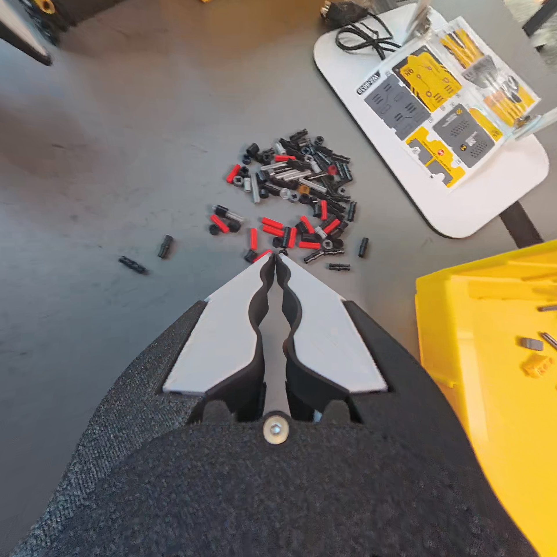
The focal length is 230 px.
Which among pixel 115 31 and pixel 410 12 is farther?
pixel 410 12

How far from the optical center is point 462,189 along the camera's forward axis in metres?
0.211

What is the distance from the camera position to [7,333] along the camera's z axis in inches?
5.54

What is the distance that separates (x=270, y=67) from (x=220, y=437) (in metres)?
0.270

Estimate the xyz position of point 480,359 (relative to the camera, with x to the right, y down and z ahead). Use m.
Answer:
(0.157, 0.063, 0.182)

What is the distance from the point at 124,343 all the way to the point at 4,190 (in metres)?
0.130

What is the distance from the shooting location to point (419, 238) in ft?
0.653

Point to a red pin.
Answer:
[261,256]

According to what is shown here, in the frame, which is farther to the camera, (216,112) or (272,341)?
(216,112)

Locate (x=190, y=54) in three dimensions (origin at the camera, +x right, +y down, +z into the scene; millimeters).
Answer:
(-74, -187, 195)

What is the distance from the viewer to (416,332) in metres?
0.183

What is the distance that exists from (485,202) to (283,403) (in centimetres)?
24.6

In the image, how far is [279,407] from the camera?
0.157 metres

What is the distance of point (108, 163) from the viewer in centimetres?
16.9

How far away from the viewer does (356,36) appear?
0.731ft

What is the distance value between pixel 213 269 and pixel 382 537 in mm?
152

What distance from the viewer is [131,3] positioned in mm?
195

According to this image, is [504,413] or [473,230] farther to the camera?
[473,230]
